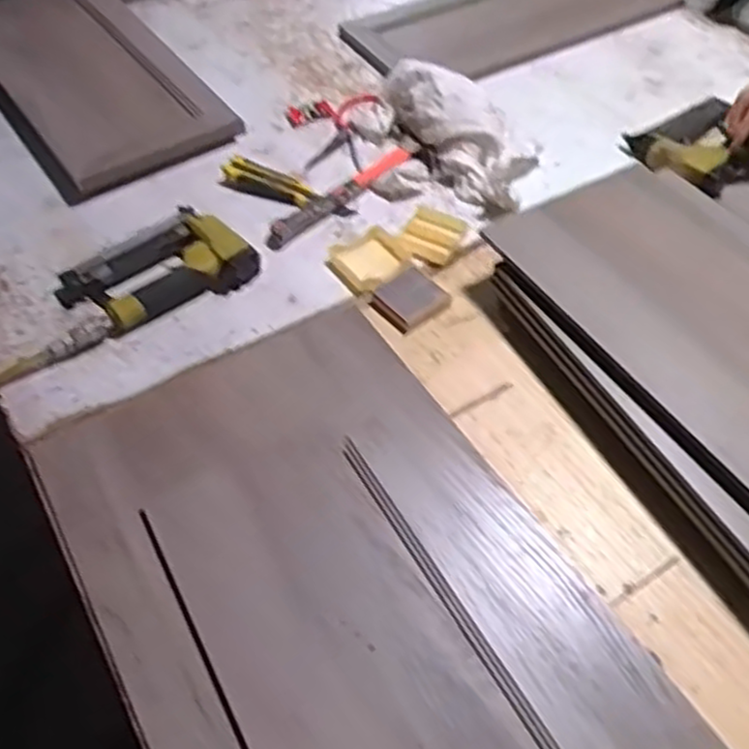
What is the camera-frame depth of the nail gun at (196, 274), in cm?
87.2
